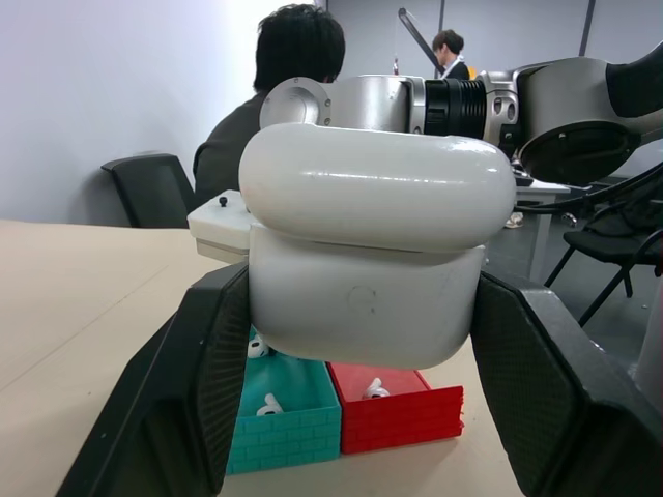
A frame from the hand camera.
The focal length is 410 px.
### In this picture, how far from the camera is the spot at pixel column 307, row 310? In mm, please. Leave out the unit.
87

### Can you tell how far the spot at pixel column 191, row 343 is from the camera? In mm, please. Leave out the unit.
65

### Work out whether the spot at pixel column 591, row 103 or the spot at pixel column 359, row 381 is the more distant one.
spot at pixel column 359, row 381

### For this image, determine the depth of the spot at pixel column 416, row 158. In mm, please. Leave out the unit.
78

### Can you tell me whether the spot at pixel column 264, row 462 or the spot at pixel column 424, row 231 is closer to the camera?
spot at pixel column 424, row 231

### Work out how far the spot at pixel column 591, row 103 is from the spot at pixel column 359, row 381. In mm, please. Leave out the unit.
239

